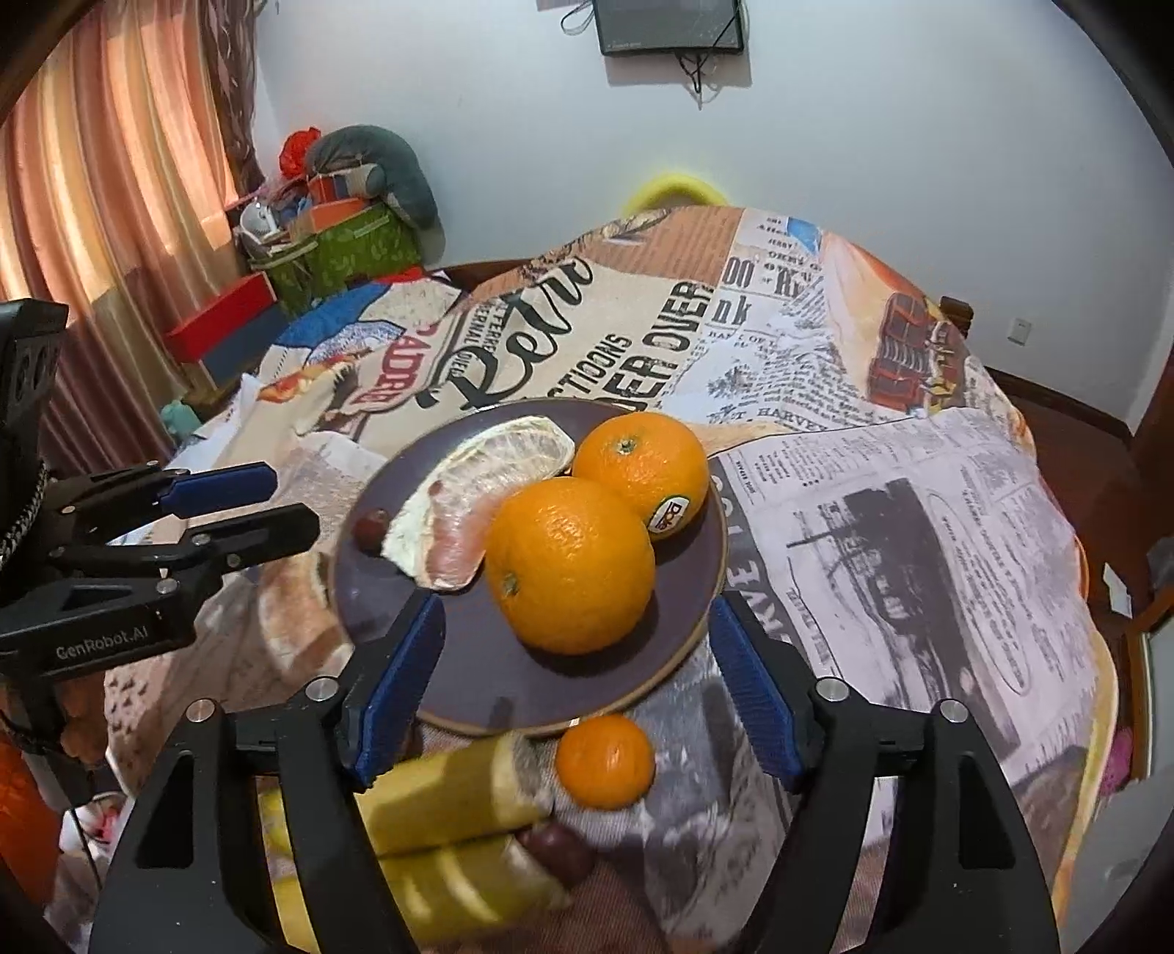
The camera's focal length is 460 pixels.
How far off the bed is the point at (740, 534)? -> It's 0.0 inches up.
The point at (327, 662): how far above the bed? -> It's 0.8 inches up.
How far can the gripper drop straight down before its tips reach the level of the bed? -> I'd estimate 2.2 inches.
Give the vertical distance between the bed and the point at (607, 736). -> It's 0.9 inches up.
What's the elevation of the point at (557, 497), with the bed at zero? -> It's 2.3 inches up.
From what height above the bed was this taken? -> It's 6.8 inches up.
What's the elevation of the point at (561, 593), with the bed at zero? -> Its height is 1.8 inches.
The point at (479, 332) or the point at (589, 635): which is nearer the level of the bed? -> The point at (479, 332) is lower.
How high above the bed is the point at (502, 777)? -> It's 1.1 inches up.
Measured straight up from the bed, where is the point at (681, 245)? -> Its height is 1.0 inches.
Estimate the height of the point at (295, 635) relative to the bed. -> It's 0.7 inches up.
